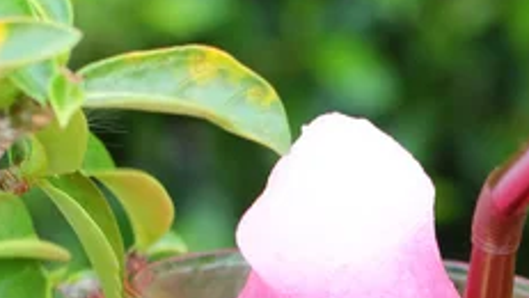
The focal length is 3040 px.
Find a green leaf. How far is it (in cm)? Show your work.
Position in the image: (191, 90)
Opposite edges: (85, 67), (285, 115)
Size in the image = √((285 − 85)² + (115 − 67)²) = 206 px
Actual size ≈ 3.3 cm
Depth = focal length × actual size / size in the image = 3040 × 3.3 / 206 = 48.7 cm
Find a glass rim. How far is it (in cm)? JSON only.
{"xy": [452, 267], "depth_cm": 56.8}
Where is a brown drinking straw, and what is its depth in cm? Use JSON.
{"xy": [509, 228], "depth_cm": 50.5}
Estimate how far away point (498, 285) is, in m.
0.516
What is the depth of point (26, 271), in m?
0.473
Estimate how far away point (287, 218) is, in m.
0.515
